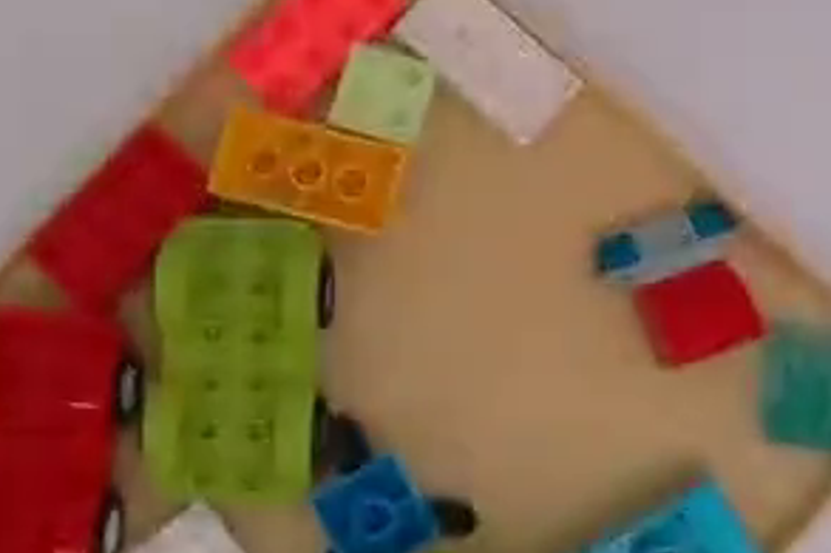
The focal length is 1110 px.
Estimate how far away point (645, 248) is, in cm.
39.1
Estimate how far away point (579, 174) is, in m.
0.410
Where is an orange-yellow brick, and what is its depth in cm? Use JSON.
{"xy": [296, 168], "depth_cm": 39.4}
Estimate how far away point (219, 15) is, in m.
0.434
